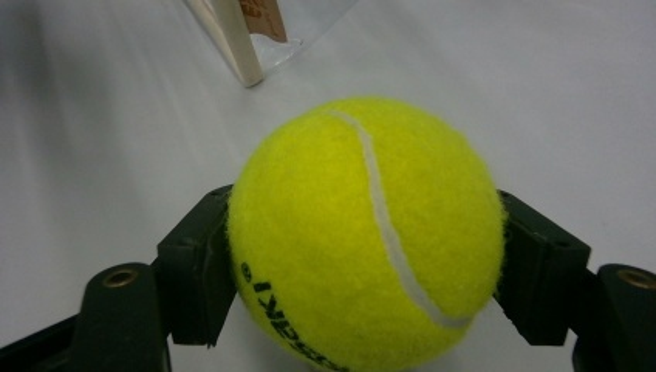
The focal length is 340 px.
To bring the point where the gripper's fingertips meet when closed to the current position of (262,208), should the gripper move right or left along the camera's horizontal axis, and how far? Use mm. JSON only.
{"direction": "left", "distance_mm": 21}

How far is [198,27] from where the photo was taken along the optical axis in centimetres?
18.7

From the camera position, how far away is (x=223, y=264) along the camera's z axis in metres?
0.08

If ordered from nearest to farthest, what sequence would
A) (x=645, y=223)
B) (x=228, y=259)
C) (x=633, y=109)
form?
1. (x=228, y=259)
2. (x=645, y=223)
3. (x=633, y=109)

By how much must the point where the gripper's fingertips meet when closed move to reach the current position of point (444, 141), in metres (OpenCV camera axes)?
(0.014, -0.015, -0.047)

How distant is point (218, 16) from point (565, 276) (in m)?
0.14

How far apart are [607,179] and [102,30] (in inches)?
10.41

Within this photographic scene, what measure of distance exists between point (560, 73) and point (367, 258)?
0.17 m

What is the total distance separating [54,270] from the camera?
131mm

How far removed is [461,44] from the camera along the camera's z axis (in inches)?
7.07

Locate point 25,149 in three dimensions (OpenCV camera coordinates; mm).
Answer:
(-139, -17, 154)

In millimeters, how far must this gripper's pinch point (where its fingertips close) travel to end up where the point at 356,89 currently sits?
77

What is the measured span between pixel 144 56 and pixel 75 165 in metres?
0.07

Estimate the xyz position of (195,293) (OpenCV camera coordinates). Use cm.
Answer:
(-2.6, 2.1, 6.6)

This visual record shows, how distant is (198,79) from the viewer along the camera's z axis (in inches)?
6.72

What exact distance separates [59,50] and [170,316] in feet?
0.61

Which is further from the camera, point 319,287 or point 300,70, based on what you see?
point 300,70

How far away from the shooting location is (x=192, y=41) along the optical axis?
183mm

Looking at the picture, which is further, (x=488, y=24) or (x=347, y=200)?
(x=488, y=24)

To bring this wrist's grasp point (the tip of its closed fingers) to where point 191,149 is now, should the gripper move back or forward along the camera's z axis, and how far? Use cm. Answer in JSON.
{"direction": "forward", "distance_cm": 4.1}

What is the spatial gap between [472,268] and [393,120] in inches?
1.21

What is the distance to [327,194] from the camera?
58 millimetres

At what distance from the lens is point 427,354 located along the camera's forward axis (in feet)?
0.20

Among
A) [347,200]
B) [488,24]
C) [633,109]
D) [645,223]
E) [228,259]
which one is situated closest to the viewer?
[347,200]

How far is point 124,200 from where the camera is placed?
0.470 ft

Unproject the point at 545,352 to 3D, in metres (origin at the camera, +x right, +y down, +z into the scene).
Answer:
(0.075, 0.058, 0.115)
